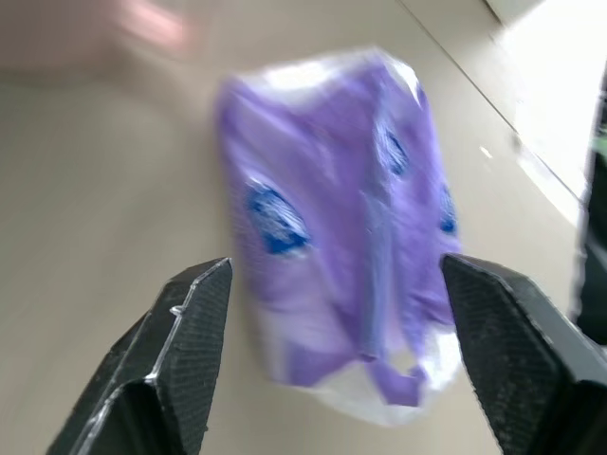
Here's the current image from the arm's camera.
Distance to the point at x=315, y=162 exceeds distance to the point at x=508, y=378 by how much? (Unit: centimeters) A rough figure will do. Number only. 8
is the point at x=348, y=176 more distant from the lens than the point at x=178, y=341 Yes.
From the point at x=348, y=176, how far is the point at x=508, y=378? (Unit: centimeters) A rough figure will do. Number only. 10
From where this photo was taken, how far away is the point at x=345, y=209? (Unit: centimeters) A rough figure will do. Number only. 14
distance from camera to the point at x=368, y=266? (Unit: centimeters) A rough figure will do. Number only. 13
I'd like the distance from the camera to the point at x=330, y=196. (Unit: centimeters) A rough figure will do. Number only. 15
